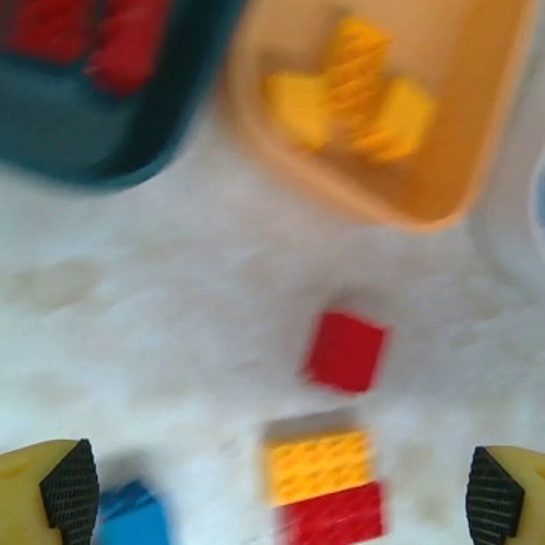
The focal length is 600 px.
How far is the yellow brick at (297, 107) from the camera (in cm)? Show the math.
Actual span ≈ 3.9 cm
Endpoints: (294, 74), (301, 144)
Apparent span = √((301 − 294)² + (144 − 74)²) = 70 px
Distance = focal length × actual span ÷ apparent span = 600 × 3.9 ÷ 70 = 33.4 cm
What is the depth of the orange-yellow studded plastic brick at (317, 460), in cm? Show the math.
Actual span ≈ 3.2 cm
Endpoints: (314, 438), (323, 494)
Apparent span = √((323 − 314)² + (494 − 438)²) = 57 px
Distance = focal length × actual span ÷ apparent span = 600 × 3.2 ÷ 57 = 33.7 cm
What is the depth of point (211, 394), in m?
0.333
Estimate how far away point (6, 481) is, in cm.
7.5
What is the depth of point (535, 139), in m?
0.401
